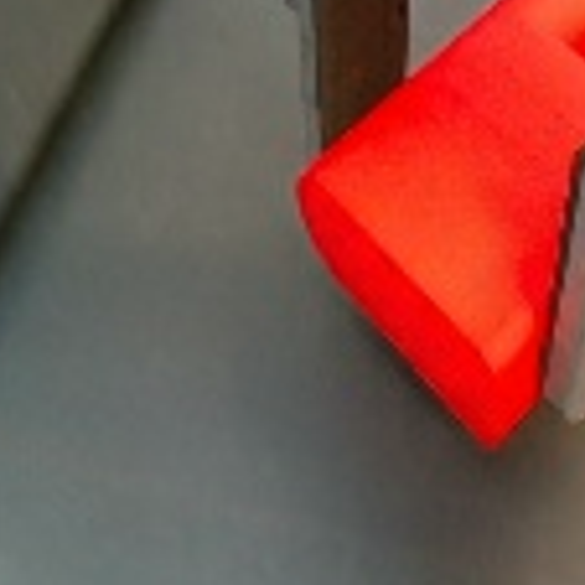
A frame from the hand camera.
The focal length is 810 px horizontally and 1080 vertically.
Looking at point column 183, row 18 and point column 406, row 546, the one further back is point column 183, row 18.
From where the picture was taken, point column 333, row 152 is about 16 cm away.
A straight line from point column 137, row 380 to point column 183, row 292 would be 2 cm long.
